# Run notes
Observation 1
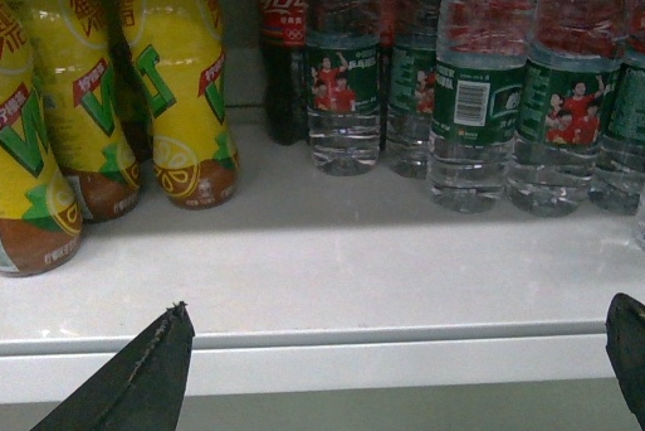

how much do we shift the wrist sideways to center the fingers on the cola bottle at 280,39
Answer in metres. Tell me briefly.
Close to 0.07 meters to the left.
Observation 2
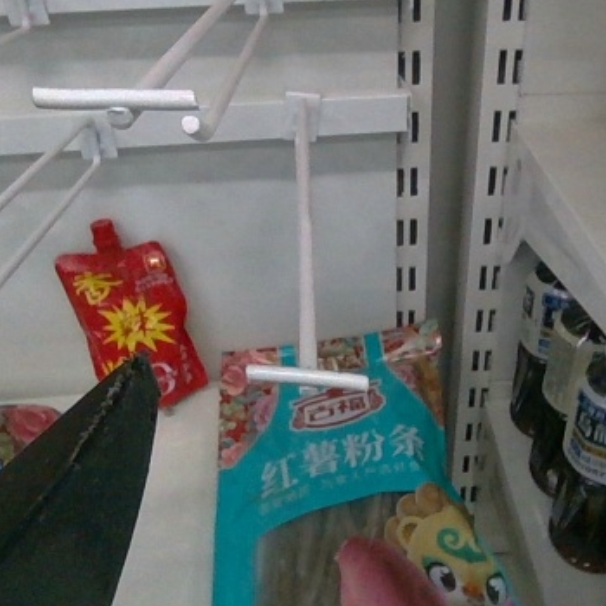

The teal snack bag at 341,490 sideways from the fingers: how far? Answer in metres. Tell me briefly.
About 0.03 meters to the left.
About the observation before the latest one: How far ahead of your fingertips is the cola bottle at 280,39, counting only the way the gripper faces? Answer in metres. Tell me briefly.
Something like 0.39 meters.
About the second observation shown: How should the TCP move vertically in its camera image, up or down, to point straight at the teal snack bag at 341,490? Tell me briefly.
Needs to go down.
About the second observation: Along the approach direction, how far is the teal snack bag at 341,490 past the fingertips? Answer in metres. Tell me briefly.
The teal snack bag at 341,490: 0.25 meters.
